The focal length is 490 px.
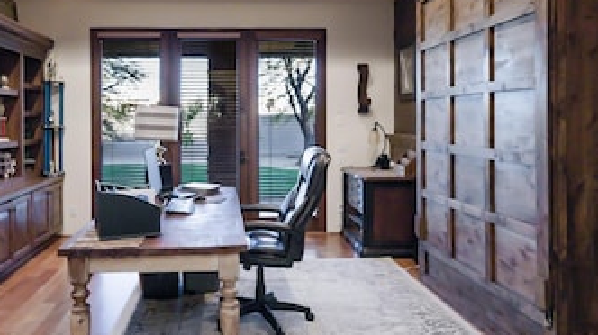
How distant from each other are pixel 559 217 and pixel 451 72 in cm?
127

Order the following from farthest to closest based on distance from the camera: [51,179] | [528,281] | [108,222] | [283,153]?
1. [283,153]
2. [51,179]
3. [528,281]
4. [108,222]

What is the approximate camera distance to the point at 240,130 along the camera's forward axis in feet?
18.6

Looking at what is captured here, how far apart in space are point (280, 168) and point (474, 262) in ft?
9.54

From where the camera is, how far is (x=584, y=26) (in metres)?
2.56

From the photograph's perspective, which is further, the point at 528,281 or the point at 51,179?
the point at 51,179

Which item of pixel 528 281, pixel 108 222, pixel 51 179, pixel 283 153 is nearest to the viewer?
pixel 108 222

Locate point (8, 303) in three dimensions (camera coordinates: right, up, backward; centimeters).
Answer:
(-211, -98, -342)

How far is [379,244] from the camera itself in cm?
491

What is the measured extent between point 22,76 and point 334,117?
3409mm

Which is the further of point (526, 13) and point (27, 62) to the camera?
point (27, 62)

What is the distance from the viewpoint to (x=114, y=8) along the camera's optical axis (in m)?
5.28

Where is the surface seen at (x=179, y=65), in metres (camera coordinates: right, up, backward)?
(-1.39, 1.18, -5.45)

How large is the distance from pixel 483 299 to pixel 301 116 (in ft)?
10.2

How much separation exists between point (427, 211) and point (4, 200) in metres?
3.34

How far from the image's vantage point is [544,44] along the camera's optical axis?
2.54m

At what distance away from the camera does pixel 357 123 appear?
587cm

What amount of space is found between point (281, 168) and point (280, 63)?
123 centimetres

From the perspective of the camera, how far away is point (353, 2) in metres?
5.72

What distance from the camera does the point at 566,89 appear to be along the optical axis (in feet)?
8.40

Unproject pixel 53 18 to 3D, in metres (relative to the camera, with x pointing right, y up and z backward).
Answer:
(-2.82, 1.70, -5.19)

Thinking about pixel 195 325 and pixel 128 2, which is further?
pixel 128 2

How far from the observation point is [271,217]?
5.71 meters
